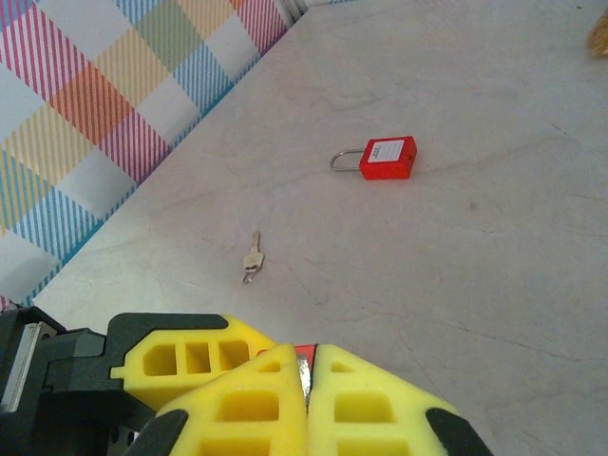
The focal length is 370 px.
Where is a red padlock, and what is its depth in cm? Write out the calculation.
Pixel: (389, 157)
Edge pixels: (373, 139), (373, 179)
Size in pixels = 179 - 139 = 40 px
True size ≈ 4.1 cm
Depth = focal length × true size / size in pixels = 370 × 4.1 / 40 = 37.9 cm
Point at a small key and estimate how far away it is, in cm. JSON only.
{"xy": [252, 261], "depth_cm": 37.7}
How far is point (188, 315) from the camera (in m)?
0.134
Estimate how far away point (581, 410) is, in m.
0.198
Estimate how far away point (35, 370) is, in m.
0.113
